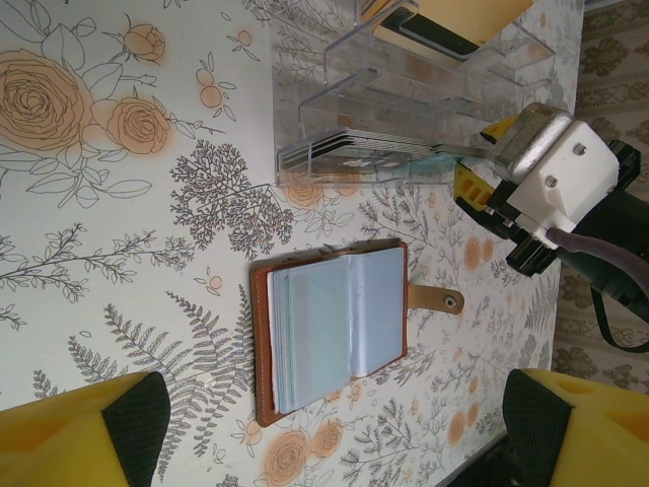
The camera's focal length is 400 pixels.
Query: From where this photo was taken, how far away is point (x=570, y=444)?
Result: That's 7 cm.
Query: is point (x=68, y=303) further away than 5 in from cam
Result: yes
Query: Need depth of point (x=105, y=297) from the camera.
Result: Approximately 18 cm.
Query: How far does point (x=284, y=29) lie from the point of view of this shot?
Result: Point (x=284, y=29) sits about 24 cm away.
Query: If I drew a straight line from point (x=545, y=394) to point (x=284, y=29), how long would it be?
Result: Best guess: 24 cm.
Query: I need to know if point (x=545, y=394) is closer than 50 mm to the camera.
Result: no
